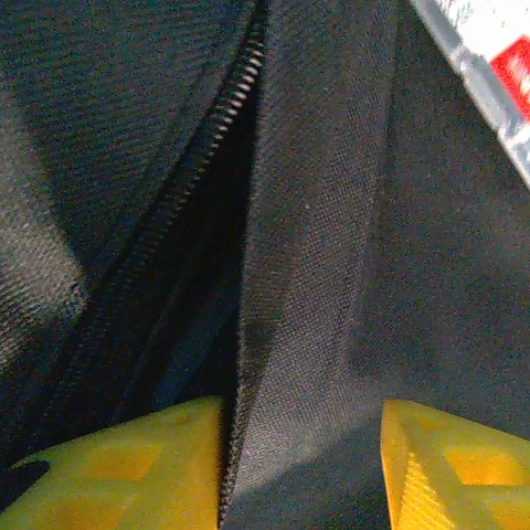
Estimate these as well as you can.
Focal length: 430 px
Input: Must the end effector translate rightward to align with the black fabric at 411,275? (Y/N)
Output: Y
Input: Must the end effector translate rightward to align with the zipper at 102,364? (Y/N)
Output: N
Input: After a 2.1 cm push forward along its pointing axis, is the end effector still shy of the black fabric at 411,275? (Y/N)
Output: Y
